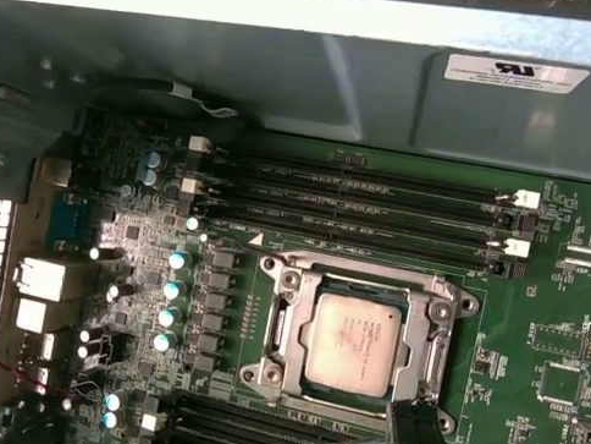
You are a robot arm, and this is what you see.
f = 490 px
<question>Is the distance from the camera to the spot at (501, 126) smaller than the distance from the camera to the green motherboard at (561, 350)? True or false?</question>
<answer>True</answer>
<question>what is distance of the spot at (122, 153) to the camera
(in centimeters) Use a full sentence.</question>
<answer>The camera is separated from the spot at (122, 153) by 25.2 cm.</answer>
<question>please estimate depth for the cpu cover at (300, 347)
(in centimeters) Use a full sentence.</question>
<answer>The cpu cover at (300, 347) sits 22.2 cm from the camera.</answer>
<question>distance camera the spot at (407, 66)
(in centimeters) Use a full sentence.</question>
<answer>The camera is separated from the spot at (407, 66) by 12.0 cm.</answer>
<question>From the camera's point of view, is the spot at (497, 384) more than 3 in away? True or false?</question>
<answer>True</answer>
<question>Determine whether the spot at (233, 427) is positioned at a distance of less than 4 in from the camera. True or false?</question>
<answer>False</answer>
